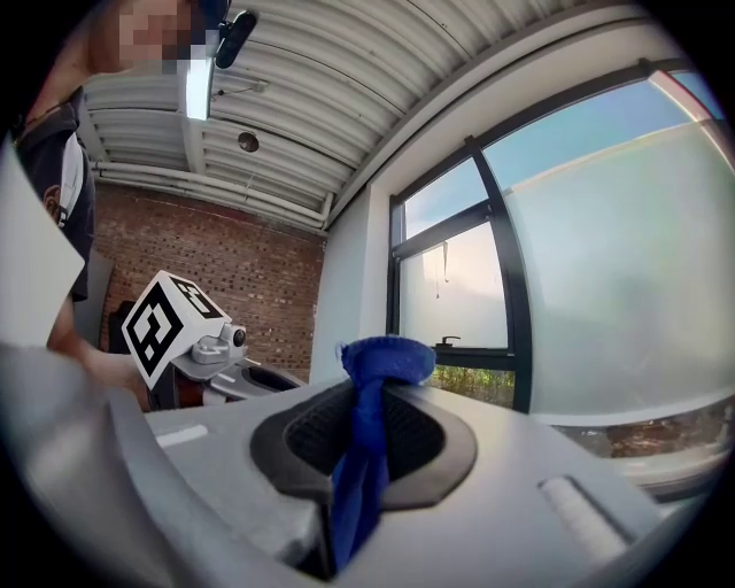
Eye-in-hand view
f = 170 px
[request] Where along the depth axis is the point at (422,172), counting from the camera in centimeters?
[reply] The depth is 137.7 cm.
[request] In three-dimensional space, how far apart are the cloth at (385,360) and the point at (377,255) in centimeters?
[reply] Best guess: 141.4 cm.
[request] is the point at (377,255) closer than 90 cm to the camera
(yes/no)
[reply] No.
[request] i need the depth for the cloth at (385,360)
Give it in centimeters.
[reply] I'd say 9.7 cm.
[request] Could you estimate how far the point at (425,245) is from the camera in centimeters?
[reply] I'd estimate 126.6 cm.
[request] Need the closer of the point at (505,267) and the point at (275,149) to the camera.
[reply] The point at (505,267) is the nearer one.
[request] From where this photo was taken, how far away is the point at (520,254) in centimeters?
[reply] It's roughly 68.3 cm from the lens.
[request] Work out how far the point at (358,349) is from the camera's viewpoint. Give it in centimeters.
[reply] It's roughly 9.8 cm from the lens.
